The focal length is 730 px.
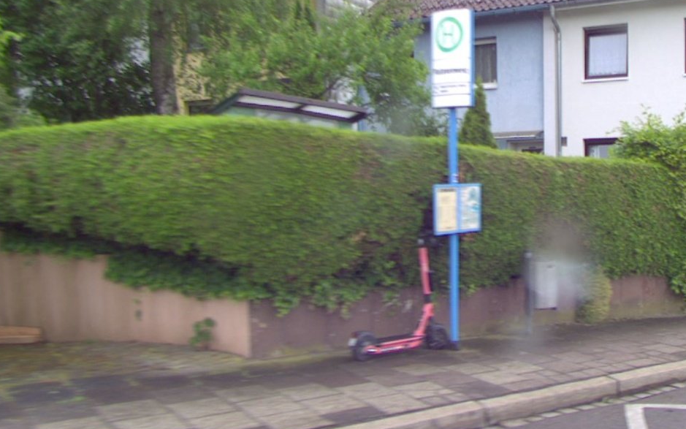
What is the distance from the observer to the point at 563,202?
8187 mm

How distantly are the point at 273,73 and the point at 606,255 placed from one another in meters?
6.92

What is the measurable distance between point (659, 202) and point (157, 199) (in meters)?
6.57

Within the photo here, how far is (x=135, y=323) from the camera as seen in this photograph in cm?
781

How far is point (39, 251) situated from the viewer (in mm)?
8804

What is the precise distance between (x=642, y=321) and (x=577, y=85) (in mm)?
10156

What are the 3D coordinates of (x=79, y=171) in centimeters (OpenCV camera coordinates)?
(-237, -38, 717)

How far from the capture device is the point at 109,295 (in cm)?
806

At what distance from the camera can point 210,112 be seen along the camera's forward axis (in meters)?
7.18

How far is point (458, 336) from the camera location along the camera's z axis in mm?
7610

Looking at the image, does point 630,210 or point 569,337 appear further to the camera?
point 630,210

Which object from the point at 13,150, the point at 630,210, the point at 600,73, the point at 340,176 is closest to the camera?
the point at 340,176

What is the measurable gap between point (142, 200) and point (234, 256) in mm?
942

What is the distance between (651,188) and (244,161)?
5892 millimetres

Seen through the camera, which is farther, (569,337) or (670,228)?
(670,228)

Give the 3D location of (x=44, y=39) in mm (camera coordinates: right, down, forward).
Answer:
(-5488, -3153, 14810)

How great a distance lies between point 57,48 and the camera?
580 inches

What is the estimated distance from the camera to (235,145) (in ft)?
20.2

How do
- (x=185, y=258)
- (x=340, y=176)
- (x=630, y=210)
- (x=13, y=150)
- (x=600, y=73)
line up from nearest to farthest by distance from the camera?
(x=340, y=176)
(x=185, y=258)
(x=13, y=150)
(x=630, y=210)
(x=600, y=73)

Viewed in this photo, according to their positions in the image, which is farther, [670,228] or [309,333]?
[670,228]

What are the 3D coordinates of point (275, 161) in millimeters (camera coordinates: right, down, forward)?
(-538, -428, 6268)

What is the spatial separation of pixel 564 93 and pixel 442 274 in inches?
473

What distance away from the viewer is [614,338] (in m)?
7.72
